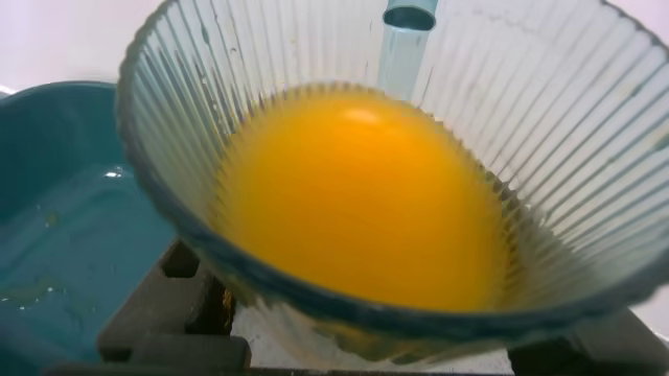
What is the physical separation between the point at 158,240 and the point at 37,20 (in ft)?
0.641

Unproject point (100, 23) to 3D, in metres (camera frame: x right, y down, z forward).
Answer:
(-0.175, -0.127, 0.254)

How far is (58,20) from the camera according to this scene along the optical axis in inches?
10.19

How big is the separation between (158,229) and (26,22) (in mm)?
191

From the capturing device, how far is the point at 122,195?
299 millimetres

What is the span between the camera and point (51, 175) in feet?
0.891

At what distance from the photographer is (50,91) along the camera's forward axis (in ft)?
0.823

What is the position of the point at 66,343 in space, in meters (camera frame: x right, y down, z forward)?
(-0.186, 0.106, 0.234)

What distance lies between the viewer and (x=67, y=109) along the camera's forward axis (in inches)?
10.20

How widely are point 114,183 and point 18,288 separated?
0.336 ft

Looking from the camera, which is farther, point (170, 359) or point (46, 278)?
point (46, 278)

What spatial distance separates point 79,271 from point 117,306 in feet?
0.140

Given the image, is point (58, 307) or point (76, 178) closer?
point (58, 307)

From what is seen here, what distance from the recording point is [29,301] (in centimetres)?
24.2

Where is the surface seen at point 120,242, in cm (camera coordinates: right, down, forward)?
(-17.6, 4.3, 28.1)

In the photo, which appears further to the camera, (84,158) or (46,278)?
(84,158)

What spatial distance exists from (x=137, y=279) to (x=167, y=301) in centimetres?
23.6

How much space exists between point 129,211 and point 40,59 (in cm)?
14.8

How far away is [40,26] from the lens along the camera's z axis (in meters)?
0.265

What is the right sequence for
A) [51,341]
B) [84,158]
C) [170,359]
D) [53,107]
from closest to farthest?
[170,359] < [51,341] < [53,107] < [84,158]

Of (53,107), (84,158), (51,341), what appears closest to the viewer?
(51,341)

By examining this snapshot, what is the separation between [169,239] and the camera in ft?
0.957

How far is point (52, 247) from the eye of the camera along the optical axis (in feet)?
0.866
